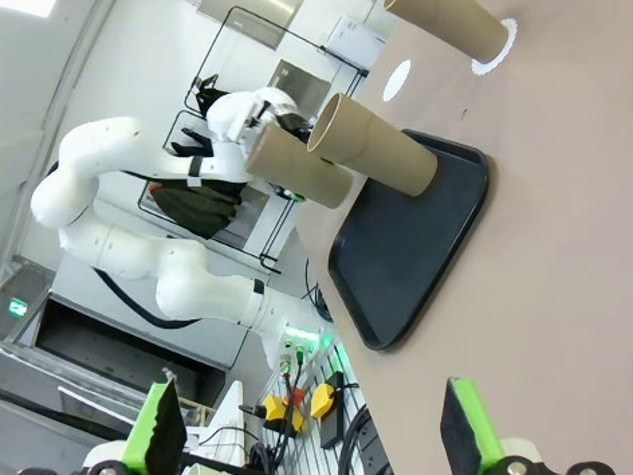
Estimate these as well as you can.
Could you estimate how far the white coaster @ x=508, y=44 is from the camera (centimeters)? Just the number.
57.6

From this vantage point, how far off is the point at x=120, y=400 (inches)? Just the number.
140.7

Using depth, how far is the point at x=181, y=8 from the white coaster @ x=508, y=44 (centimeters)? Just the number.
394.7

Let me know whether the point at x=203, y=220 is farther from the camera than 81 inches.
yes

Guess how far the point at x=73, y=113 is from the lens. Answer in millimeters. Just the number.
3912

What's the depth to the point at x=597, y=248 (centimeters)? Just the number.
32.8

